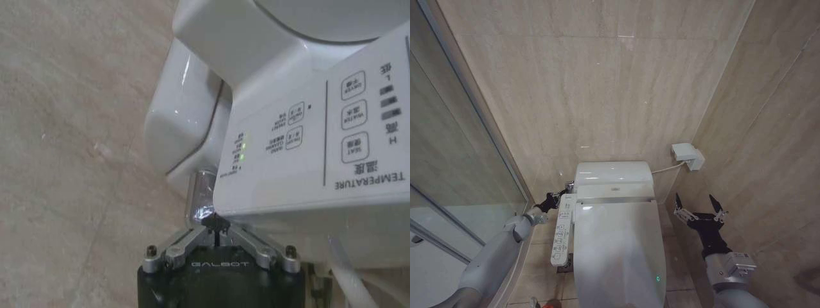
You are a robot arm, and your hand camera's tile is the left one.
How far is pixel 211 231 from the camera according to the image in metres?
0.156

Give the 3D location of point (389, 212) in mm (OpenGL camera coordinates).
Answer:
(79, -18, -88)

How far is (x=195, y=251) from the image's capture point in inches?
5.05

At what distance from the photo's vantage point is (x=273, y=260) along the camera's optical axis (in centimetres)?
11.5

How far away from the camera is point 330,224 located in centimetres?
11.8

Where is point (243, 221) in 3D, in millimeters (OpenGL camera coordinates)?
(28, -36, -156)

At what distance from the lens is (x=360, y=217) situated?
3.85 inches

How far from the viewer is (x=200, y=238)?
0.143m

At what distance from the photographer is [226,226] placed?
0.159 m

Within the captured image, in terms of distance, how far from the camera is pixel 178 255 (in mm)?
116

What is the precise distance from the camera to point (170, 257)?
0.115 meters
